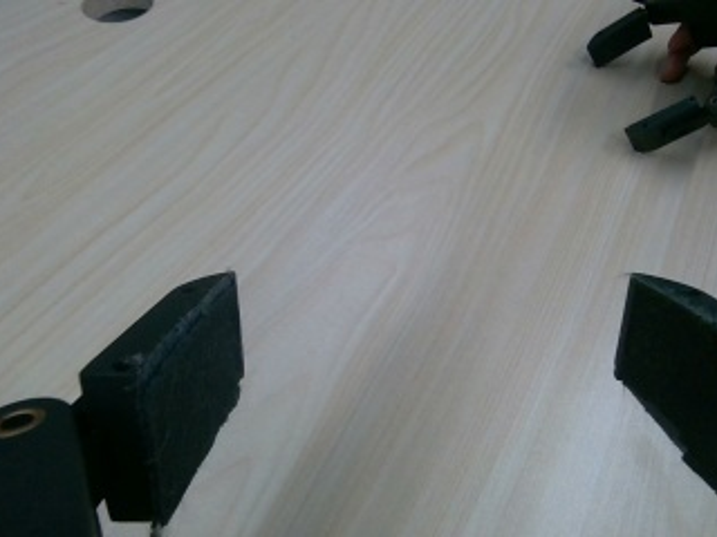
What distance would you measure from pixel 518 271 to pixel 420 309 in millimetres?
59

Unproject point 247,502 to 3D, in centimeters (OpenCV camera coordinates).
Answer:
(-4.3, 9.2, 19.4)

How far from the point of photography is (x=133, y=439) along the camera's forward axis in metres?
0.066

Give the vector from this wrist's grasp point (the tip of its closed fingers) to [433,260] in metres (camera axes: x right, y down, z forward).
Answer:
(0.023, -0.012, 0.141)

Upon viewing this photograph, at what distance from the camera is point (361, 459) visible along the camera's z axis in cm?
20.3

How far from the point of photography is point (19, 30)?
1.131 feet

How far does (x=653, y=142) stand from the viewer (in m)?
0.286

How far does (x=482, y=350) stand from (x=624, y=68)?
0.852 ft

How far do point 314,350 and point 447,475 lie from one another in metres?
0.079

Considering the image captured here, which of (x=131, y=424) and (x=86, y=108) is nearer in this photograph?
(x=131, y=424)

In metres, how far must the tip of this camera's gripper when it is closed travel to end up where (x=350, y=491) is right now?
0.119

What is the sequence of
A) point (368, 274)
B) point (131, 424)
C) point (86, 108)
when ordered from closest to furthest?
point (131, 424)
point (368, 274)
point (86, 108)

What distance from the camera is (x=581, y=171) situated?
0.956 feet

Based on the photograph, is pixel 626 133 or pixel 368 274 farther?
pixel 626 133

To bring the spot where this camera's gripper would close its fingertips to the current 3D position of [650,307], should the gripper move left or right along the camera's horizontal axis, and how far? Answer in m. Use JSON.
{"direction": "right", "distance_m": 0.035}

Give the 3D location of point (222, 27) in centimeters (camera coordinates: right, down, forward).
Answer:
(-9.7, -17.3, 35.4)

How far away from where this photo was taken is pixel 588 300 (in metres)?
0.244

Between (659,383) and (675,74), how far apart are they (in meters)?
0.346

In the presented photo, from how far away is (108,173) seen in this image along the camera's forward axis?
0.280 metres

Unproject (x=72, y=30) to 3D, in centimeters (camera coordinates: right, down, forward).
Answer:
(-19.7, -16.5, 34.7)

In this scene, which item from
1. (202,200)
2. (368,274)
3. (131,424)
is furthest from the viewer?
(202,200)

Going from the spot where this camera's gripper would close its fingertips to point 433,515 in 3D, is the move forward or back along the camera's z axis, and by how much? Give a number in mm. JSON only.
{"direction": "forward", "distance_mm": 79}

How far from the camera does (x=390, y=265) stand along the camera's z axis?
0.827ft

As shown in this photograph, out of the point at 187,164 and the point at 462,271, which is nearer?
the point at 462,271

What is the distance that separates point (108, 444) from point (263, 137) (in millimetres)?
255

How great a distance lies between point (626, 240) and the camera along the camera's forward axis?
26.5 cm
